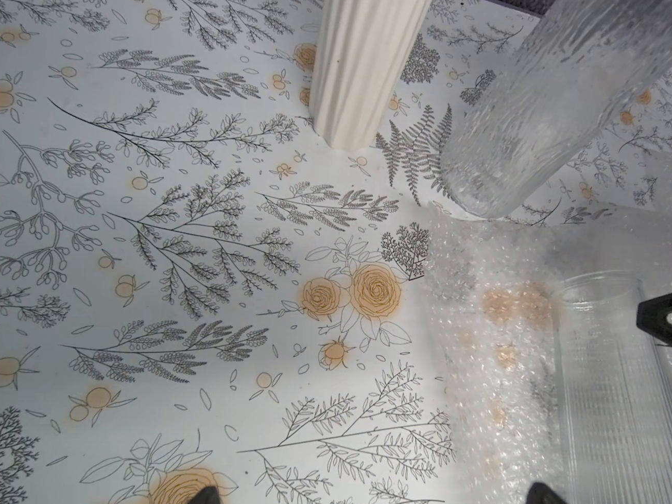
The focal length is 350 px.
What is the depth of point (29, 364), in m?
0.19
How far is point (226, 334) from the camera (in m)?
0.22
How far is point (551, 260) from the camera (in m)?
0.31
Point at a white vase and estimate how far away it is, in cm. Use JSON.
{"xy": [369, 29], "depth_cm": 18.9}
